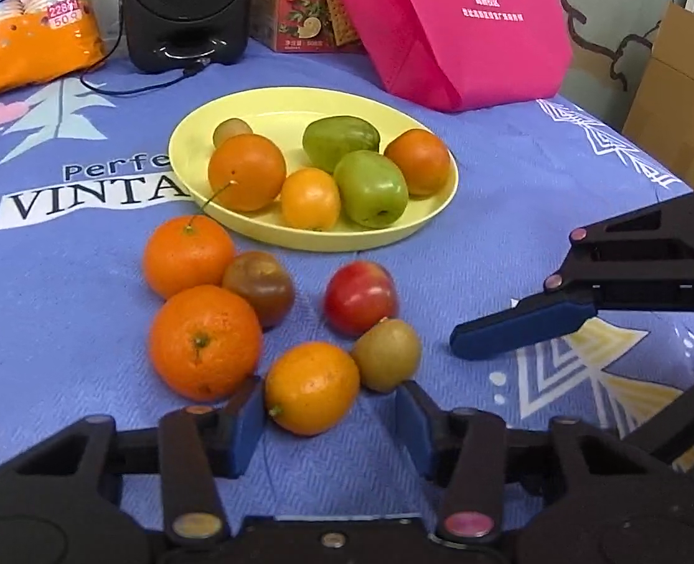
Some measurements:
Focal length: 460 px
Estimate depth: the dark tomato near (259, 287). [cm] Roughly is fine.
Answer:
18 centimetres
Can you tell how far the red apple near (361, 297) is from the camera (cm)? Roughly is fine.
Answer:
18 centimetres
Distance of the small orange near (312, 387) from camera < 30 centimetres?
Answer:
yes
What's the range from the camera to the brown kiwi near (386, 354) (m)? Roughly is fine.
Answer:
0.16 metres
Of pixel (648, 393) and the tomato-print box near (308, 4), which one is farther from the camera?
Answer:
the tomato-print box near (308, 4)
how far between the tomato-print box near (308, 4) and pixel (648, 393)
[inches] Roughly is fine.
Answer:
18 inches
